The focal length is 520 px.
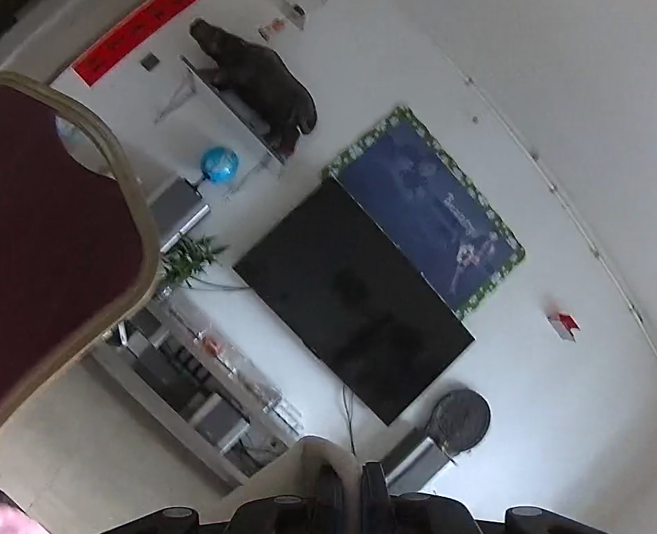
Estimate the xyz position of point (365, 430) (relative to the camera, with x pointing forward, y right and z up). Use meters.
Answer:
(2.841, 0.206, -0.926)

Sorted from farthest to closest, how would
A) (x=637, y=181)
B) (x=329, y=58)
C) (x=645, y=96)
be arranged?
(x=329, y=58) → (x=637, y=181) → (x=645, y=96)

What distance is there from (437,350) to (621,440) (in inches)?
62.69

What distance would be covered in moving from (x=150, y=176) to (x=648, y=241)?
2.813 metres

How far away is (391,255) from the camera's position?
9.397ft

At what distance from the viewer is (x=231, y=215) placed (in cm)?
276.0

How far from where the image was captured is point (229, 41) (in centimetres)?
261.2

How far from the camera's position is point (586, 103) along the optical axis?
7.680 ft

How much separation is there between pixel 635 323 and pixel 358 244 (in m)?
2.009

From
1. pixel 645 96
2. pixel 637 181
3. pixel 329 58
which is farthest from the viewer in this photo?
pixel 329 58

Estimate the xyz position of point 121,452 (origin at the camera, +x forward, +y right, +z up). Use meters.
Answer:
(2.040, -0.926, -0.781)

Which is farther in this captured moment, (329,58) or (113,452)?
(329,58)

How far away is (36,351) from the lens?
0.552 m

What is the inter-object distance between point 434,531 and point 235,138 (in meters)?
2.823

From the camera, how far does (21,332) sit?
54.9 cm

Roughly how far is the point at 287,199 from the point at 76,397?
1489 mm

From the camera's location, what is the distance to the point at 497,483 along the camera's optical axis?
9.534ft

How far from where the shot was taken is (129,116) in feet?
8.751

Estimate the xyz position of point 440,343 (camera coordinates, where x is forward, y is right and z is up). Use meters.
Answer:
(2.890, 0.644, -0.434)

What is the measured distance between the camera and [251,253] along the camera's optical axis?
2.766 meters

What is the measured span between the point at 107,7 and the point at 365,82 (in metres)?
1.740

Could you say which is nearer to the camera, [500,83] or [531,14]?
[531,14]

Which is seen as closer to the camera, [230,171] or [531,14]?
[531,14]
